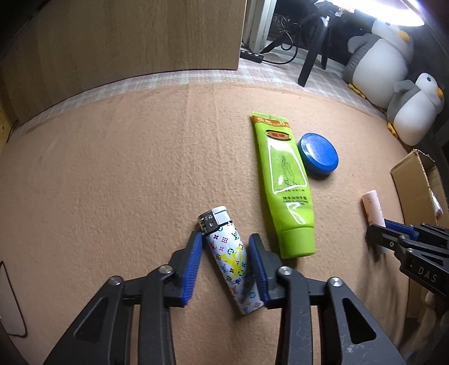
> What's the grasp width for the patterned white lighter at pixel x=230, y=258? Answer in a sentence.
To grasp the patterned white lighter at pixel x=230, y=258, the gripper must open about 22 mm.
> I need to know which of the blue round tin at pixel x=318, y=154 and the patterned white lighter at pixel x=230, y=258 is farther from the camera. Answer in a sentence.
Checking the blue round tin at pixel x=318, y=154 against the patterned white lighter at pixel x=230, y=258, the farther from the camera turns out to be the blue round tin.
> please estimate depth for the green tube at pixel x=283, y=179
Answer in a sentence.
Relative to the camera, the green tube at pixel x=283, y=179 sits at a depth of 135 mm.
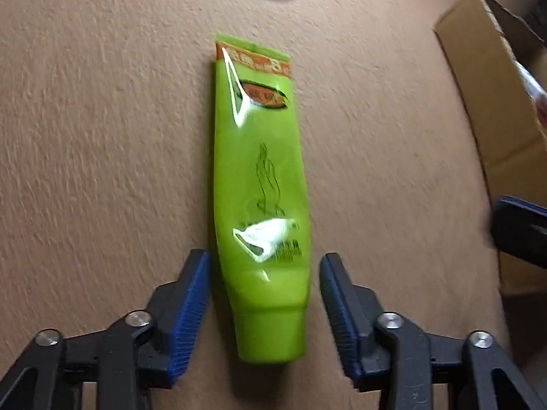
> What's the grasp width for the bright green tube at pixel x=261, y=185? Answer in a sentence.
To grasp the bright green tube at pixel x=261, y=185, the gripper must open about 38 mm.
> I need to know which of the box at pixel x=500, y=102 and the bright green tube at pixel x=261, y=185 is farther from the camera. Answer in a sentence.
Checking the box at pixel x=500, y=102 against the bright green tube at pixel x=261, y=185, the farther from the camera turns out to be the box.
